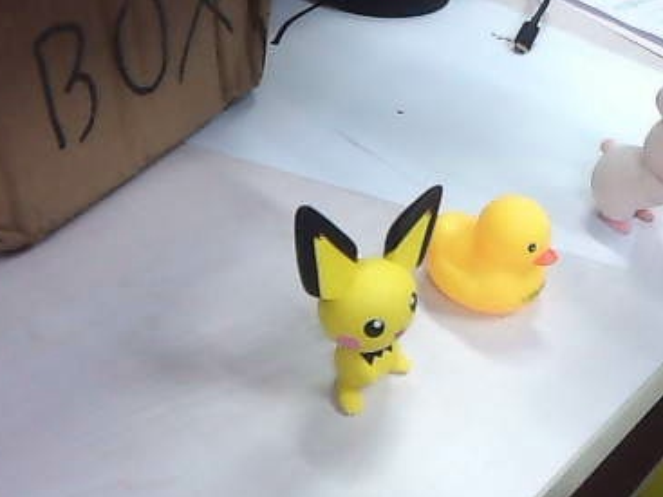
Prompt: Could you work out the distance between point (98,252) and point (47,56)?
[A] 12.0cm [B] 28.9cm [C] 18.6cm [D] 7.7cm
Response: D

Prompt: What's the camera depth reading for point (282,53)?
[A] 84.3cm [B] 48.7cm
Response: B

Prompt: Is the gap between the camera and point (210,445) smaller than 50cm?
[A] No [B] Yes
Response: B

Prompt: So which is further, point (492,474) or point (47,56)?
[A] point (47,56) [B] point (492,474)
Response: A

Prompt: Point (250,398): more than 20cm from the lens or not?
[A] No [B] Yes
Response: B

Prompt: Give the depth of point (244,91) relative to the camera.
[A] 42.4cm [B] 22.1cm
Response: A

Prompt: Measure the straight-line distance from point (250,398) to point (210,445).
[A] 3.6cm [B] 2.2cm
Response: B

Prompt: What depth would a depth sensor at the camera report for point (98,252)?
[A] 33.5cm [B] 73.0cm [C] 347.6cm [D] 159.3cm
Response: A

